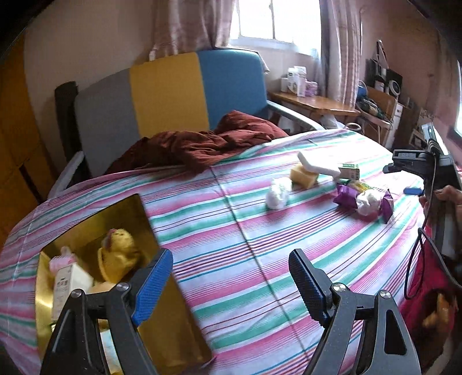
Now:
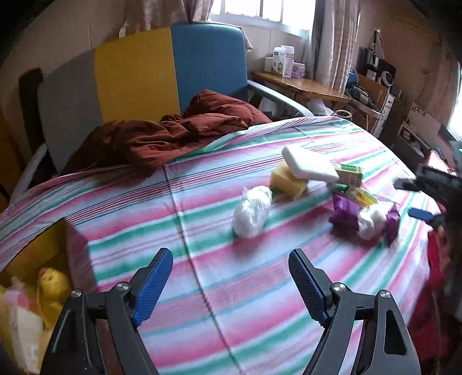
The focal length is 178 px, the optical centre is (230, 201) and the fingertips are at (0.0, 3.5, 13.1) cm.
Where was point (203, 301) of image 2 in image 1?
[247, 249]
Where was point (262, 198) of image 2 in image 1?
[285, 184]
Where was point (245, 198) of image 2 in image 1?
[273, 183]
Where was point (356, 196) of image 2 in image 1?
[355, 186]
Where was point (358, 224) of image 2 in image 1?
[357, 204]
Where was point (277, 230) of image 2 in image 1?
[296, 207]
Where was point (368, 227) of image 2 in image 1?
[365, 205]
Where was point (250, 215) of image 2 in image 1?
[278, 193]
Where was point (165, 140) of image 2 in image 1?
[211, 148]
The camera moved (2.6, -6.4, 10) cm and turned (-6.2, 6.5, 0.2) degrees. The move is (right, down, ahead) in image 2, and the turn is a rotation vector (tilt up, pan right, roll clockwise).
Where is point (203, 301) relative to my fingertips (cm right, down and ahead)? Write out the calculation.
In image 1: (247, 249)
Lens distortion: too large to triangulate
Depth ≈ 16.6 cm
Right of the camera ≈ -2.8 cm
Down from the camera ≈ 10.6 cm
Offset = (right, down, depth) - fingertips = (-2.8, 10.6, 16.6) - (0.0, 3.5, 13.1) = (-2.8, 7.1, 3.5) cm
Would the fingertips close on that exact spot? no
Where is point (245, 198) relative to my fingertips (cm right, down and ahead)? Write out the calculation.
In image 1: (273, 183)
Lens distortion: small
Corrected for the turn = (273, 183) rotated by (6.2, -6.5, -0.2) degrees = (253, 164)
Parallax in y = 164 - 198 = -34 px
Pixels from centre = 164 - 201 = -37 px
Depth = (focal length * move down - pixels from centre * move ahead) / parallax = (178 * (-6.4) - (-37) * 10) / (-34) = (-1139.2 - (-370)) / (-34) = -769.2 / (-34) = 22.6 cm
Right of the camera = (x - centre x) * depth / focal length = (245 - 230) * 22.6 / 178 = 1.9 cm
Down from the camera = (y - centre y) * depth / focal length = (198 - 201) * 22.6 / 178 = -0.4 cm
Offset = (right, down, depth) - fingertips = (1.9, -0.4, 22.6) - (0.0, 3.5, 13.1) = (1.9, -3.9, 9.5) cm
Would the fingertips close on that exact spot? no
